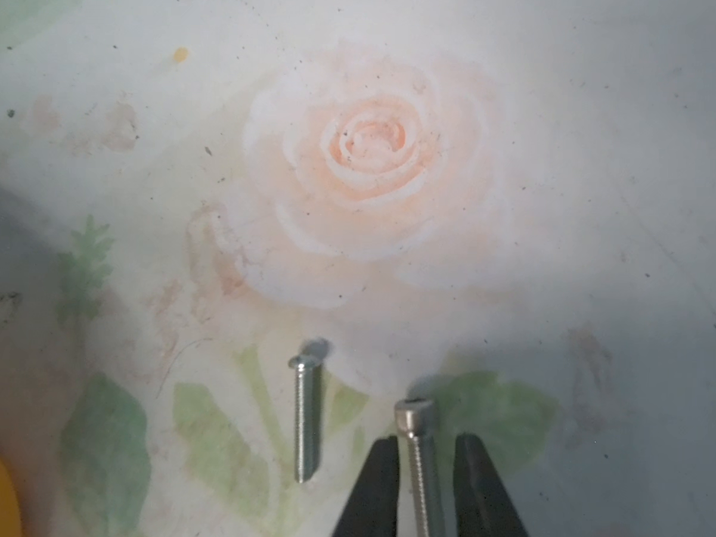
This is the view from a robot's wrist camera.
1. Is the socket-head screw @ (417, 422) beyond where the jaws end up after a 3.5 centimetres advance along their pointing direction?
No
2. how far left-right is the smaller round-head screw @ (306, 416) relative to the hand
Roughly is fine. Say it as you would aloud.
Four centimetres left
